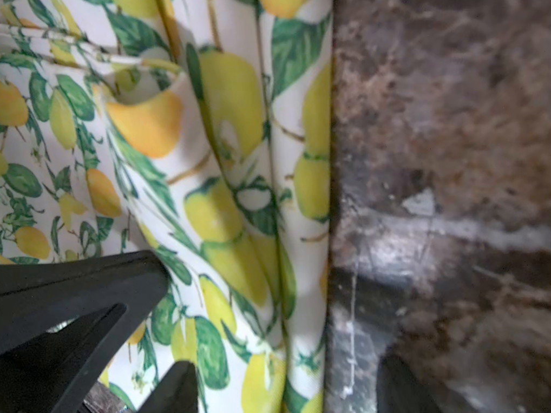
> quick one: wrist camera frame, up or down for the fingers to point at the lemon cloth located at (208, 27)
Up.
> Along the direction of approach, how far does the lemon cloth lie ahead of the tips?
2.0 centimeters.
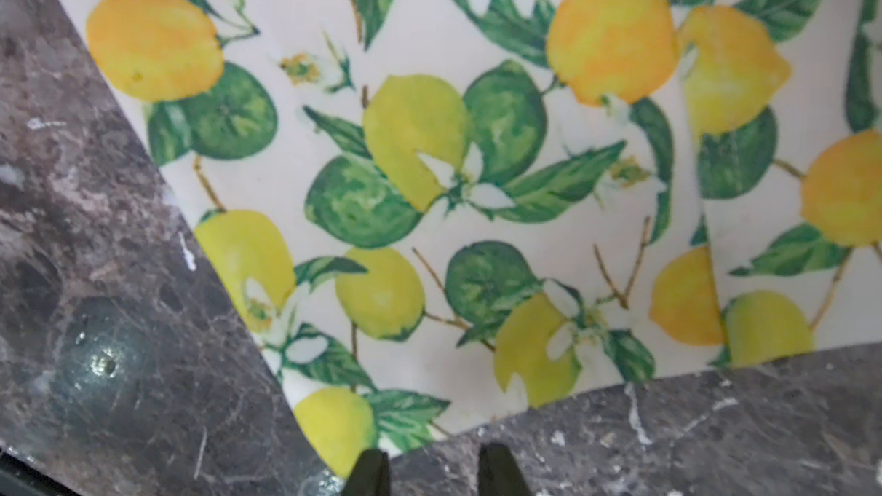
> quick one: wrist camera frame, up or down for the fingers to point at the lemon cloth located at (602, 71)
Up.
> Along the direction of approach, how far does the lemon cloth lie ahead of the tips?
3.3 centimeters.
